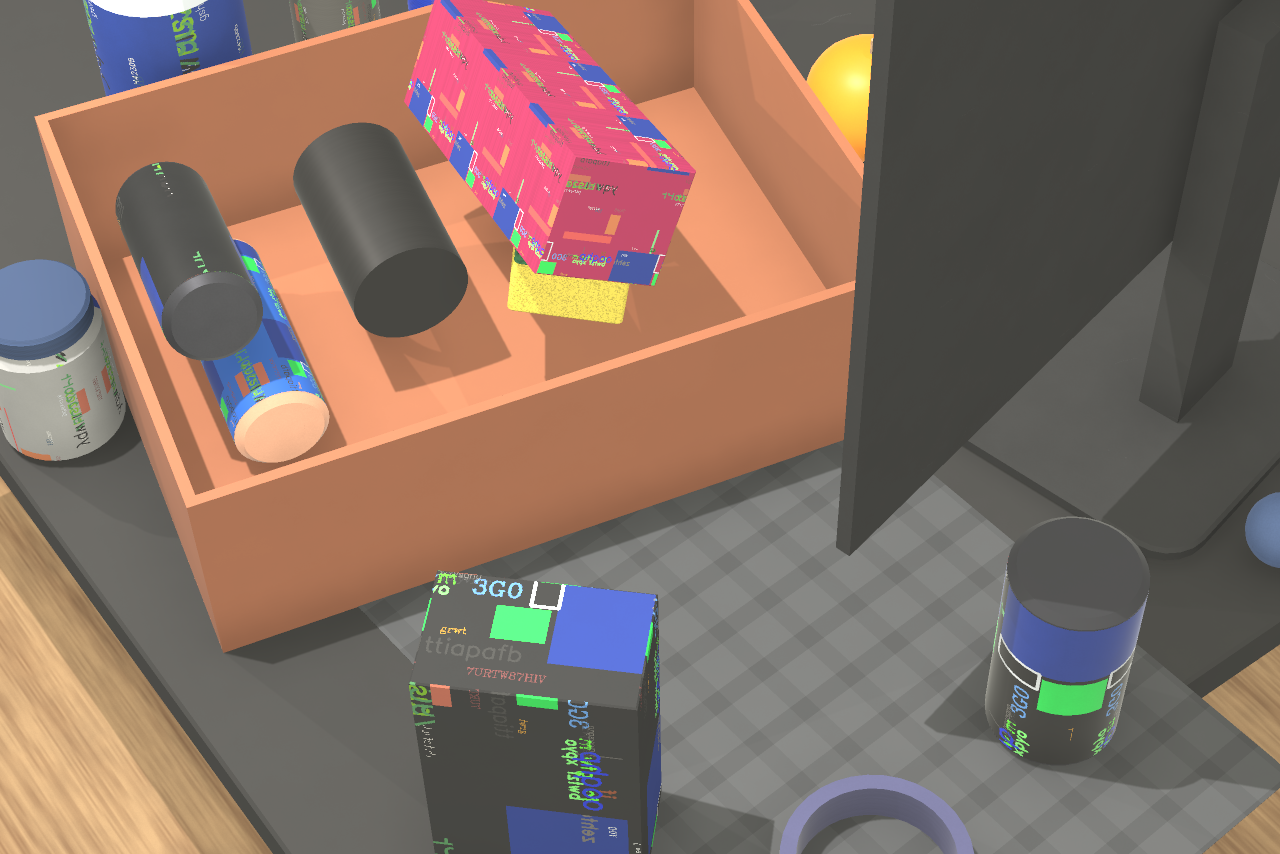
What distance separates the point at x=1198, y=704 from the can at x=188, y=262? 1.8 feet
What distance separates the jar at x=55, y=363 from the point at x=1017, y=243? 1.7 feet
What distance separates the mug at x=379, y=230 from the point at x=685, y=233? 0.7 feet
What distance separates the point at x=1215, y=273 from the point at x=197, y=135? 1.9 feet
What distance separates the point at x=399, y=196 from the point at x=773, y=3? 1.2 feet
